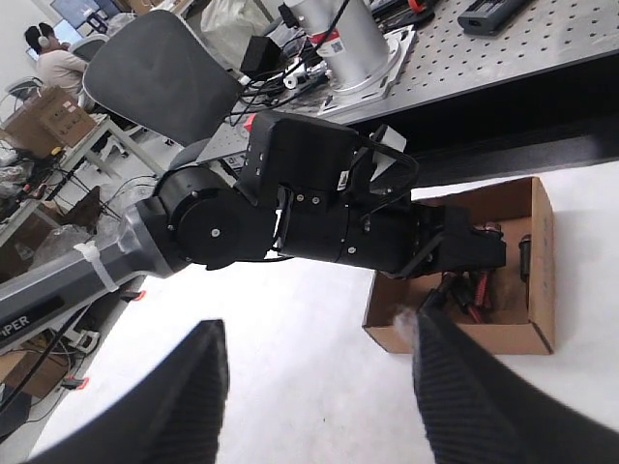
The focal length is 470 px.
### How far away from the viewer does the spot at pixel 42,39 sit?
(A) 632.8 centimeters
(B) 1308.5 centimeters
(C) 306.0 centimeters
(C)

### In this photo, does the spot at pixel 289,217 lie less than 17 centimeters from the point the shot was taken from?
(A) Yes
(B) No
(B)

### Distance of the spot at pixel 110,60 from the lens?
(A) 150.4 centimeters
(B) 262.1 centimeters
(A)

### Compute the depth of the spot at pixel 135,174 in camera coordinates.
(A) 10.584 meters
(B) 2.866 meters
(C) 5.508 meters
(B)

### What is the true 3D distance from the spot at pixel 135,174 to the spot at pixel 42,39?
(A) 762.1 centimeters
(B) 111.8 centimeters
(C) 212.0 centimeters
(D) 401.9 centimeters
(B)

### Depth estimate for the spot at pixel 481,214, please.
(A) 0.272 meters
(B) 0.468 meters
(B)

